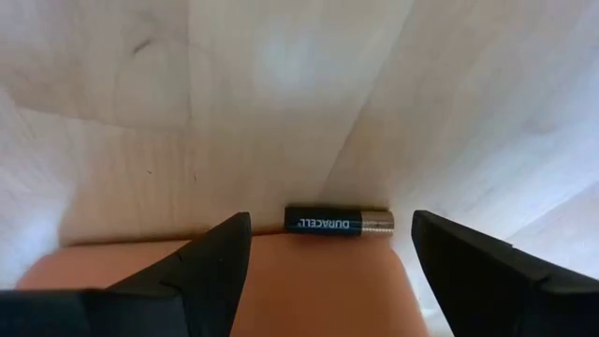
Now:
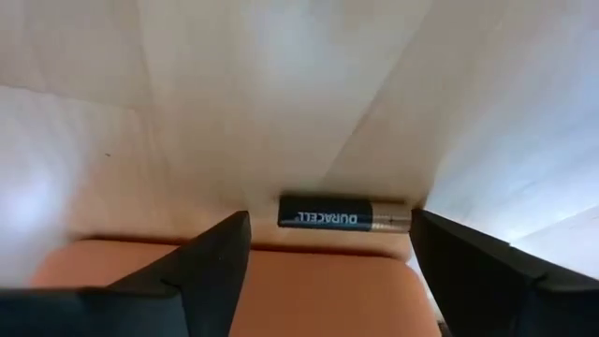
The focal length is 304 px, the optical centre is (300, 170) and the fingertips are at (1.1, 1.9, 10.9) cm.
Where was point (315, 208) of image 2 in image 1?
[315, 215]
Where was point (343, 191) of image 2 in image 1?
[338, 199]
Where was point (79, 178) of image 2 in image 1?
[121, 192]
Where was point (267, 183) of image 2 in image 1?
[274, 192]
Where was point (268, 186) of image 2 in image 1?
[275, 195]
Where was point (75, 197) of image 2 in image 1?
[111, 208]
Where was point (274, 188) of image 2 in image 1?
[280, 197]
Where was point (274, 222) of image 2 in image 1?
[280, 228]
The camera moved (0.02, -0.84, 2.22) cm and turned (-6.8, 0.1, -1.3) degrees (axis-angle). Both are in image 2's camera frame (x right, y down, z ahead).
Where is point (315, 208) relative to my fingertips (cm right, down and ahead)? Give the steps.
Match in image 1: (315, 215)
Lens distortion: small
Corrected for the turn = (315, 215) rotated by (6.8, -0.1, 1.3) degrees = (314, 179)
Shift in y = 179 − 208 = -29 px
Pixels from centre = 179 − 170 = 9 px
Depth = (focal length × move down − pixels from centre × move ahead) / shift = (304 × (-0.84) − 9 × 2.22) / (-29) = (-255.36 − 19.98) / (-29) = -275.34 / (-29) = 9.5 cm
Right of the camera = (x − centre x) × depth / focal length = (315 − 300) × 9.5 / 304 = 0.5 cm
Down from the camera = (y − centre y) × depth / focal length = (208 − 170) × 9.5 / 304 = 1.2 cm
From the fingertips = (right, down, depth) − fingertips = (0.5, 1.2, 9.5) − (1.1, 1.9, 10.9) = (-0.6, -0.7, -1.4) cm
Between the fingers? maybe
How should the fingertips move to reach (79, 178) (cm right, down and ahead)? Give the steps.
Match in image 1: (121, 192)
Lens distortion: small
Corrected for the turn = (121, 192) rotated by (6.8, -0.1, 1.3) degrees = (120, 152)
Shift in x = 120 − 79 = 41 px
Pixels from centre = 120 − 300 = -180 px
Depth = (focal length × move right − pixels from centre × move ahead) / shift = (304 × 0.02 − (-180) × 2.22) / 41 = (6.08 − (-399.6)) / 41 = 405.68 / 41 = 9.9 cm
Right of the camera = (x − centre x) × depth / focal length = (79 − 300) × 9.9 / 304 = -7.2 cm
Down from the camera = (y − centre y) × depth / focal length = (178 − 170) × 9.9 / 304 = 0.3 cm
From the fingertips = (right, down, depth) − fingertips = (-7.2, 0.3, 9.9) − (1.1, 1.9, 10.9) = (-8.3, -1.6, -1.0) cm
Between the fingers? no
